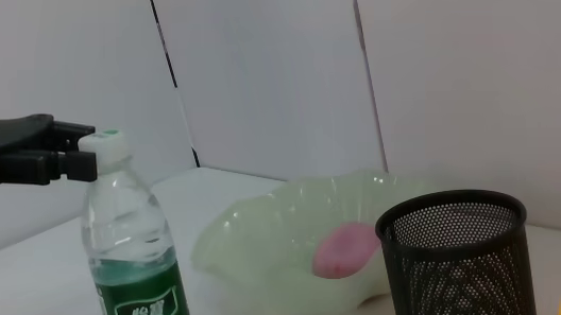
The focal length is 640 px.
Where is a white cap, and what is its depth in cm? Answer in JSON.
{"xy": [108, 144], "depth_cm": 40.9}
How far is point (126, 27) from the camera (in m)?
0.920
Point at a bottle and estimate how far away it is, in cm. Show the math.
Position in the image: (125, 228)
Edges: (90, 270), (174, 248)
Size in pixels = √((174 − 90)² + (270 − 248)²) = 87 px
True size ≈ 5.5 cm
Depth = focal length × true size ÷ size in pixels = 640 × 5.5 ÷ 87 = 40.5 cm
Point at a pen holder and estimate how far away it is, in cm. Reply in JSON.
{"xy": [456, 247], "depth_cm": 33.6}
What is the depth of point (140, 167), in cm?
95.7
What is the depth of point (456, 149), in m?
0.588
